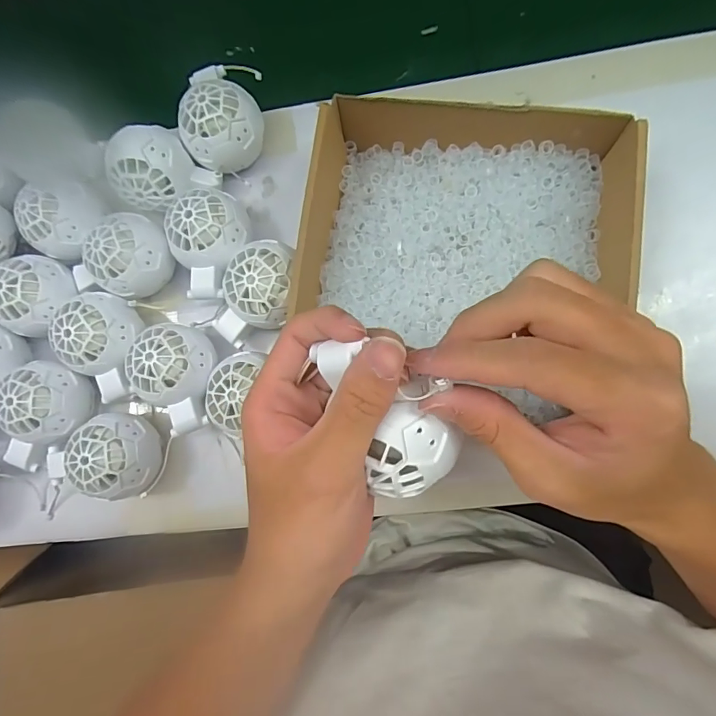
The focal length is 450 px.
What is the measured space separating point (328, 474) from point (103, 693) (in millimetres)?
333

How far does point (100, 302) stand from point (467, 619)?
0.333 m

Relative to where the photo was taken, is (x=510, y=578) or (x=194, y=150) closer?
(x=510, y=578)

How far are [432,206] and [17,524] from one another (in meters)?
0.417

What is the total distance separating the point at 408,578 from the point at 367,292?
21.6 centimetres

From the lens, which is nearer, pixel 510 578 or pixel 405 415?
pixel 405 415

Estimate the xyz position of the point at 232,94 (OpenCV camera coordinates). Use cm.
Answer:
(-9.2, -19.3, 32.6)

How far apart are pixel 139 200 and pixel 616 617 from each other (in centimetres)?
42.6

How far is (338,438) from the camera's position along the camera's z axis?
171 millimetres

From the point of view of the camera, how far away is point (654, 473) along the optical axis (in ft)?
0.537

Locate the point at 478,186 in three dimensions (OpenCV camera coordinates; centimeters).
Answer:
(8.7, -12.3, 32.2)

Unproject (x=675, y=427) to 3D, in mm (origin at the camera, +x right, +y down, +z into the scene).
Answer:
(108, 24, 152)

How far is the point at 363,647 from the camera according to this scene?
0.278 metres

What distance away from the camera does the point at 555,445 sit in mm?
173

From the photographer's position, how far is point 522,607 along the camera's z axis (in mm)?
281

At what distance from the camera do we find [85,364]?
1.064 feet

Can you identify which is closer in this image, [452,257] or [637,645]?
[637,645]

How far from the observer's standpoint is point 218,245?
0.325m

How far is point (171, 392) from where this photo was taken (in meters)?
0.315

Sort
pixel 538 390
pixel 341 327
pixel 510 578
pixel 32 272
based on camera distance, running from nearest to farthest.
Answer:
pixel 538 390 → pixel 341 327 → pixel 510 578 → pixel 32 272

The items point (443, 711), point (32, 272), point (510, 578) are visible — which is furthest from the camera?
point (32, 272)

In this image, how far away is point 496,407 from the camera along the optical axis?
0.568ft

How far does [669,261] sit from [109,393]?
43.4cm
